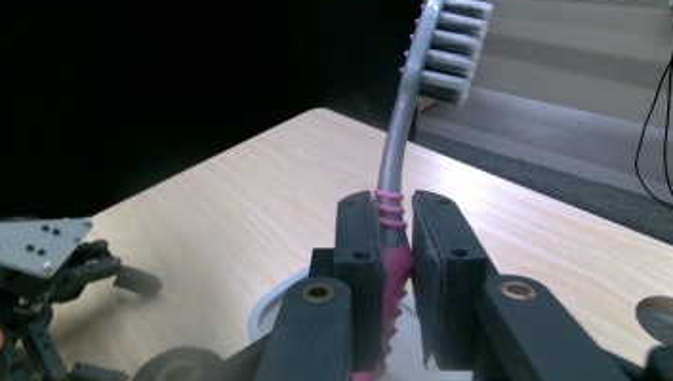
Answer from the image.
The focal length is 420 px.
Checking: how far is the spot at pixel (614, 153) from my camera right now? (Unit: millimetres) ~1454mm.
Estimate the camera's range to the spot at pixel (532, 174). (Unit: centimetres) ~160.7cm.
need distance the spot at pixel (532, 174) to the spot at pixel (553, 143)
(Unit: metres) ~0.152m.
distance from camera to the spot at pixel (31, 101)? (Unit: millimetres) ~883mm.
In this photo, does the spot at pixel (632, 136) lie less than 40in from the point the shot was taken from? No.
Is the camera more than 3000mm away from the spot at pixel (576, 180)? No.
